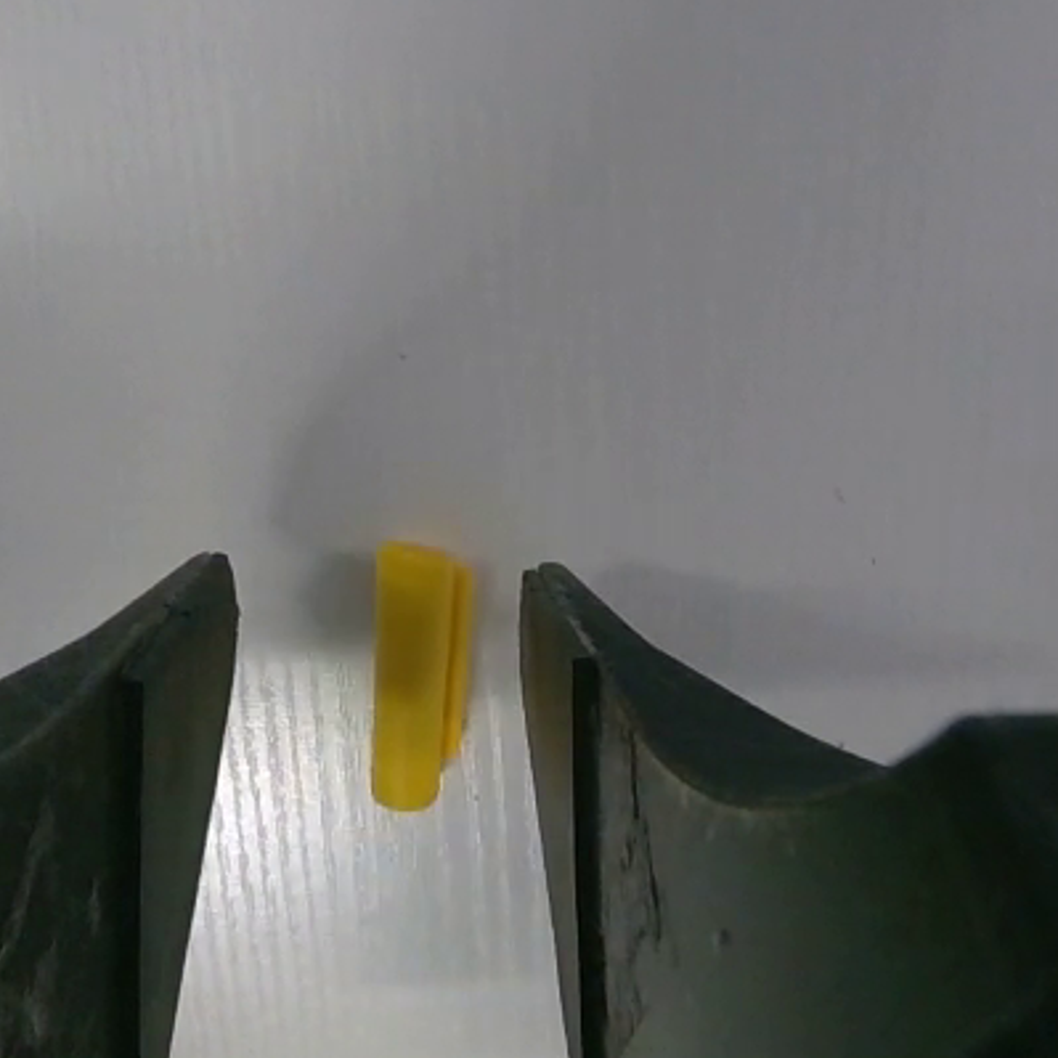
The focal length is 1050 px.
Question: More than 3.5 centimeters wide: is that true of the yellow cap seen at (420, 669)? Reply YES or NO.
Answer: NO

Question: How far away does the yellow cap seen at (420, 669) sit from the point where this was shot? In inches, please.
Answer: The camera is 6.3 inches from the yellow cap seen at (420, 669).

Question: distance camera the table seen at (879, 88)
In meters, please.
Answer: The table seen at (879, 88) sits about 0.148 meters away.

